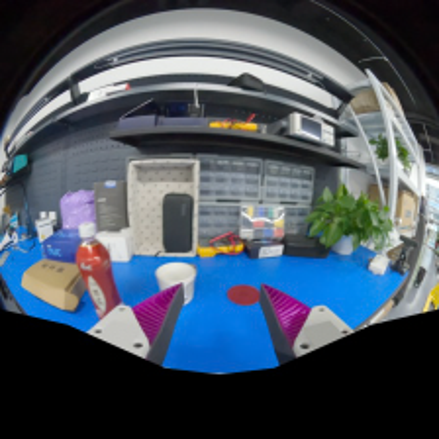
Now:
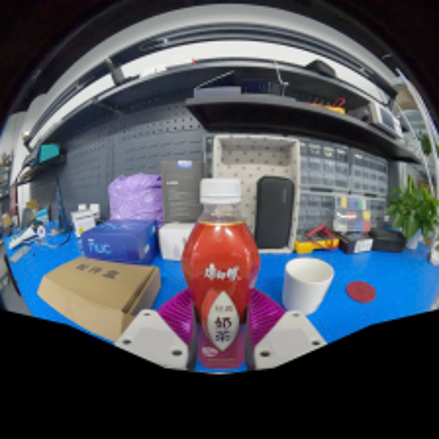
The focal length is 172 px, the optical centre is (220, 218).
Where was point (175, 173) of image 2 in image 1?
[104, 192]
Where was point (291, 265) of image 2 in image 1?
[162, 268]
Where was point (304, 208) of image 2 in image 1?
[211, 218]
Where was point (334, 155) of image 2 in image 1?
[243, 169]
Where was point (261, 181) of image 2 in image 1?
[165, 198]
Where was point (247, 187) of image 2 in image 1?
[159, 201]
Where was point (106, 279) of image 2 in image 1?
[58, 273]
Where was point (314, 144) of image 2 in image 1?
[222, 160]
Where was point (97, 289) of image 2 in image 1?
[53, 279]
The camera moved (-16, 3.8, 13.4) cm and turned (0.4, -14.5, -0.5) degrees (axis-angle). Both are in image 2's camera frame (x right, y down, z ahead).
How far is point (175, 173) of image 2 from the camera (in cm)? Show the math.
Match in image 1: (104, 192)
Lens distortion: too large to triangulate
Estimated depth ≈ 50.4 cm
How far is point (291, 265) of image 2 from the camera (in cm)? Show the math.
Match in image 1: (162, 268)
Lens distortion: too large to triangulate
Estimated depth ≈ 28.1 cm
